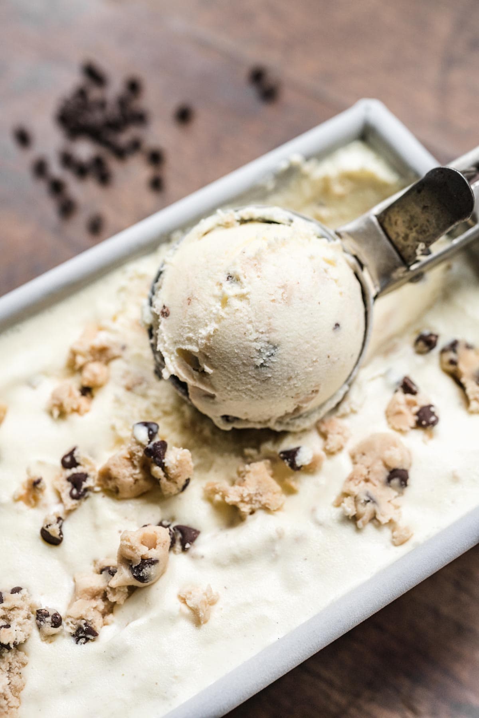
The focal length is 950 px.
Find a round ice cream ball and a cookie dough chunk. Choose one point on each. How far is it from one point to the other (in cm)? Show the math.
Round ice cream ball: at (258, 318), depth ~ 23.4 cm
Cookie dough chunk: at (378, 484), depth ~ 24.8 cm
Gap in the image plane ~ 5.3 cm
Depth gap = 24.8 - 23.4 = 1.4 cm
Distance = sqrt(gap in the image plane**2 + depth gap**2) = sqrt(5.3**2 + 1.4**2) = 5.5 cm
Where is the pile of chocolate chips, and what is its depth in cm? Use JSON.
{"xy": [102, 135], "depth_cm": 31.8}
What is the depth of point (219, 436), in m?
0.264
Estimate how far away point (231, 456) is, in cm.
26.1
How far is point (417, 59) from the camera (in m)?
0.319
